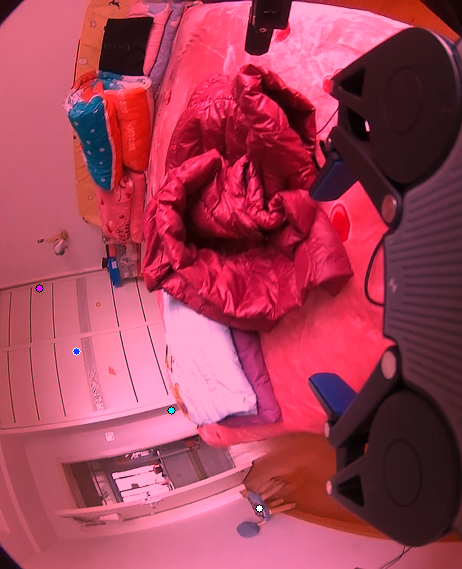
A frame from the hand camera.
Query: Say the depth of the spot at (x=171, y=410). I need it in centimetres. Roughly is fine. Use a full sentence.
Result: The distance between the camera and the spot at (x=171, y=410) comes out to 211 cm.
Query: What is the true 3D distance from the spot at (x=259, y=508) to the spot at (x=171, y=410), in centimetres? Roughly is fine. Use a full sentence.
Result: The 3D distance between the spot at (x=259, y=508) and the spot at (x=171, y=410) comes to 119 cm.
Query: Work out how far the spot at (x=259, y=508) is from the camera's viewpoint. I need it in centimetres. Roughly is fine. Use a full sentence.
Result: Measured from the camera, the spot at (x=259, y=508) is 123 cm away.
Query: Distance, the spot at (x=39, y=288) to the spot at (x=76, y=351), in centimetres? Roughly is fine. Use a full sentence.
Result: Measured in 3D, the distance from the spot at (x=39, y=288) to the spot at (x=76, y=351) is 79 cm.
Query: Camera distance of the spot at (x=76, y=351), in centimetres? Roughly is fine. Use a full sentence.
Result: The estimated depth of the spot at (x=76, y=351) from the camera is 189 cm.
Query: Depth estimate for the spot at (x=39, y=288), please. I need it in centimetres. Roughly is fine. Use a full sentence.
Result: Looking through the camera, the spot at (x=39, y=288) is about 200 cm away.
